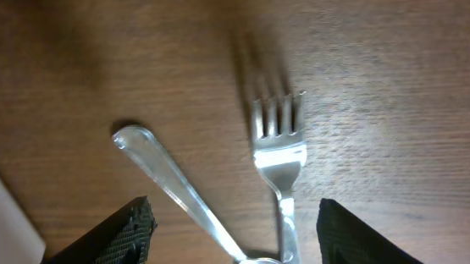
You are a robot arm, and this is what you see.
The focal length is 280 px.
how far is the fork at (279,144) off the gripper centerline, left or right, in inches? 0.9in right
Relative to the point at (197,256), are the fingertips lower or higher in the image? higher
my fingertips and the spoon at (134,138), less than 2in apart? nope
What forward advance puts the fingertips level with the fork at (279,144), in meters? roughly 0.046m
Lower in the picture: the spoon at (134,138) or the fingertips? the fingertips
